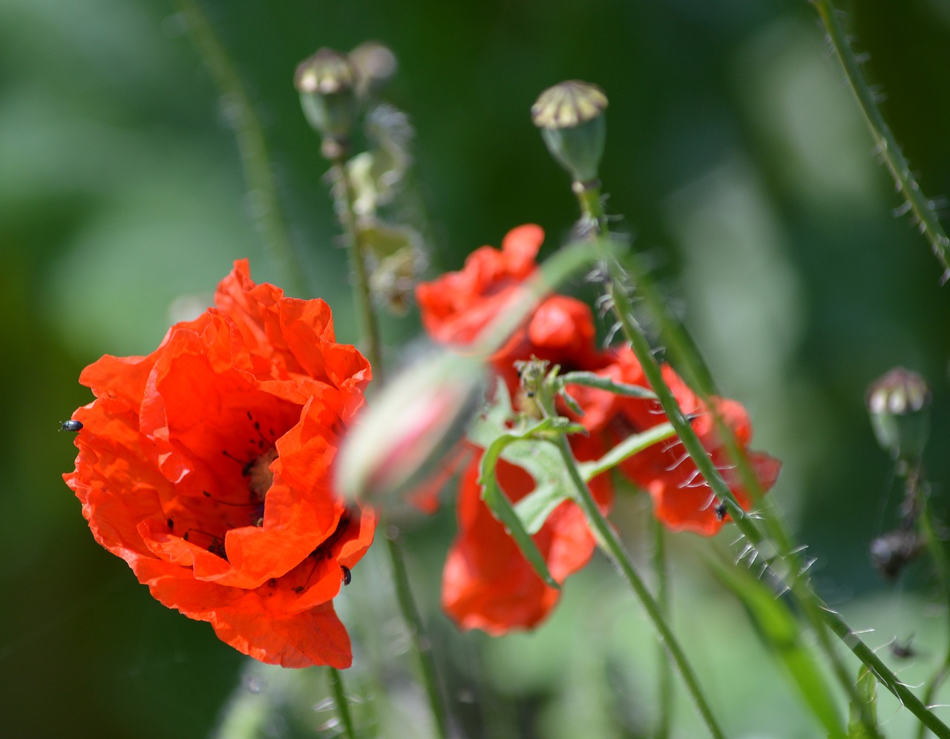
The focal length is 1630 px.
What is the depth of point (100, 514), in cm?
26.5
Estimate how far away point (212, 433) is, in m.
0.29
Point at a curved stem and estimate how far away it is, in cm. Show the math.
Location: (376, 369)
Edges: (338, 160), (438, 735)
Size in the image = √((438 - 338)² + (735 - 160)²) = 584 px
Physical size ≈ 10.7 cm
Distance from the camera = focal length · physical size / size in the image = 1630 · 10.7 / 584 = 29.9 cm
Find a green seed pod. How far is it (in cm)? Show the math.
Location: (329, 97)
Edges: (321, 48), (338, 154)
Size in the image = √((338 - 321)² + (154 - 48)²) = 107 px
Physical size ≈ 2.0 cm
Distance from the camera = focal length · physical size / size in the image = 1630 · 2.0 / 107 = 30.5 cm
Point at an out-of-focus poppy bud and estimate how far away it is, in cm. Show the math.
Location: (410, 427)
Edges: (346, 495), (476, 359)
Size in the image = √((476 - 346)² + (495 - 359)²) = 188 px
Physical size ≈ 2.4 cm
Distance from the camera = focal length · physical size / size in the image = 1630 · 2.4 / 188 = 20.8 cm
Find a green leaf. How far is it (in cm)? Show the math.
Location: (784, 642)
Edges: (715, 560), (847, 735)
Size in the image = √((847 - 715)² + (735 - 560)²) = 219 px
Physical size ≈ 3.2 cm
Distance from the camera = focal length · physical size / size in the image = 1630 · 3.2 / 219 = 23.8 cm
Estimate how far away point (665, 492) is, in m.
0.28
